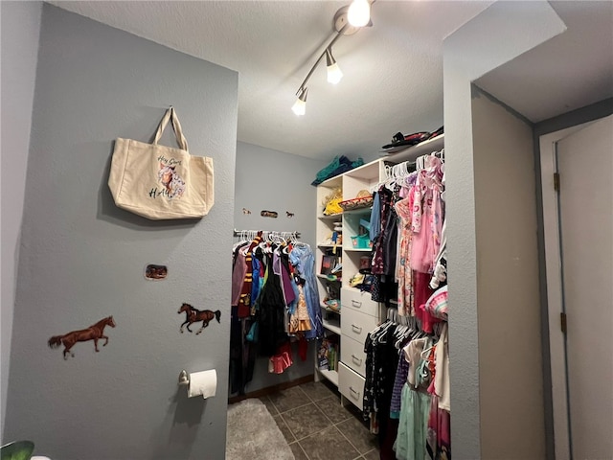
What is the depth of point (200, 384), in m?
1.012
